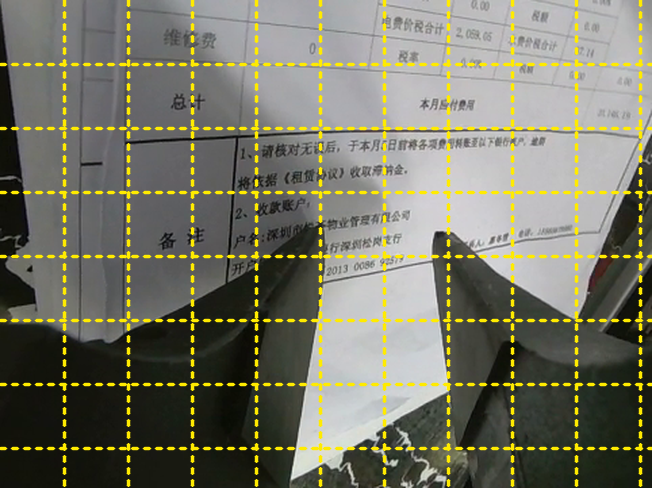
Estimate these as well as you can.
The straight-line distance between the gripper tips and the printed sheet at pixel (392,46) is 54 mm.
